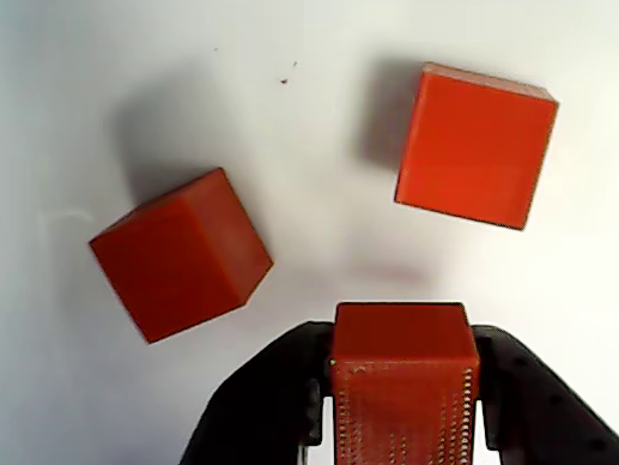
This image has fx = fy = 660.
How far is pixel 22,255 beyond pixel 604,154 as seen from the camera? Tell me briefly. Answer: About 1.1 inches.
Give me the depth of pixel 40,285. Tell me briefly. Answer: Close to 5.2 inches.
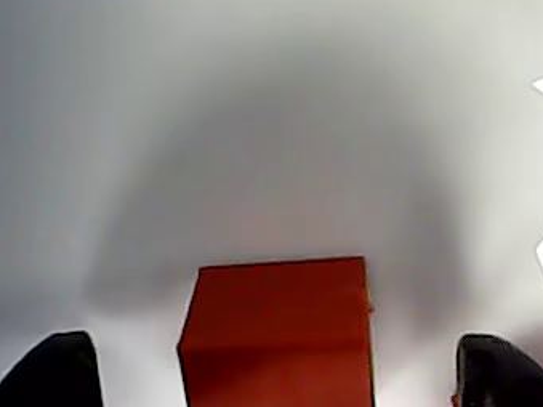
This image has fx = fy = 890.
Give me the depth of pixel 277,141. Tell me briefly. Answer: Close to 4.0 inches.
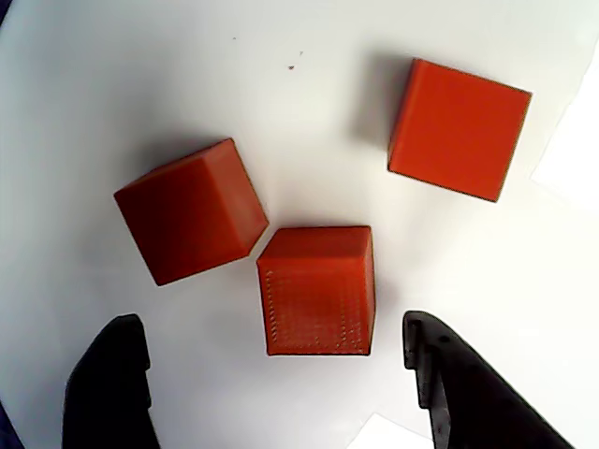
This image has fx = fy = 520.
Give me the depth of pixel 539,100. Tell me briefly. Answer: Close to 3.9 inches.
